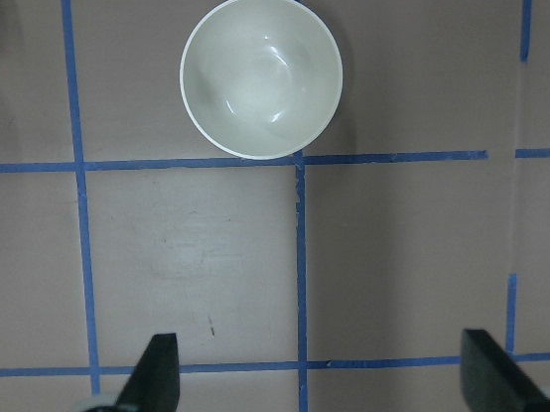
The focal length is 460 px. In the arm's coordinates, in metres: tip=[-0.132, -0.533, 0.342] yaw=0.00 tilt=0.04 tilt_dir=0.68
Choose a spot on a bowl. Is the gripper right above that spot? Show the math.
Bowl: at (261, 73)
Where the gripper would land: (284, 200)
Gap right in the picture ≈ -0.021 m
Gap up in the picture ≈ 0.137 m
Picture right, in the arm's axes = (cos(yaw), sin(yaw)) = (cos(0.00), sin(0.00)) = (1.000, 0.000)
Picture up, in the arm's axes = (-sin(yaw), cos(yaw)) = (0.000, 1.000)
Move = gap right · picture right + gap up · picture up = -0.021 · (1.000, 0.000) + 0.137 · (0.000, 1.000) = (-0.021, 0.137) m
Target = tip + move = (-0.132, -0.533) + (-0.021, 0.137) = (-0.153, -0.396) m
Length of the move = √((-0.021)² + 0.137²) = 0.139 m
Lined up (within 0.02 m)? 0.139 ≥ 0.02, so no
